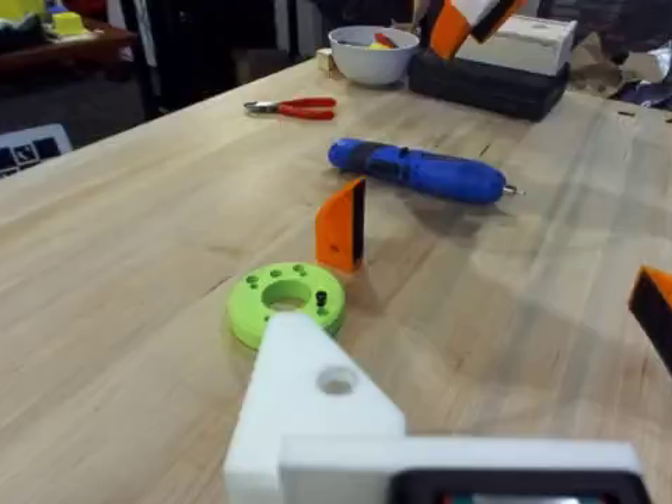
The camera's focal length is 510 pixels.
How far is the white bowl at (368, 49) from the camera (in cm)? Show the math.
Actual size ≈ 12.9 cm
Edges: (332, 56), (412, 56)
Size in pixels = 412 - 332 = 80 px
Depth = focal length · actual size / size in pixels = 510 · 12.9 / 80 = 82.2 cm
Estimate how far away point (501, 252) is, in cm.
49.6
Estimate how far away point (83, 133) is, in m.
2.63
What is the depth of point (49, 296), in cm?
40.5
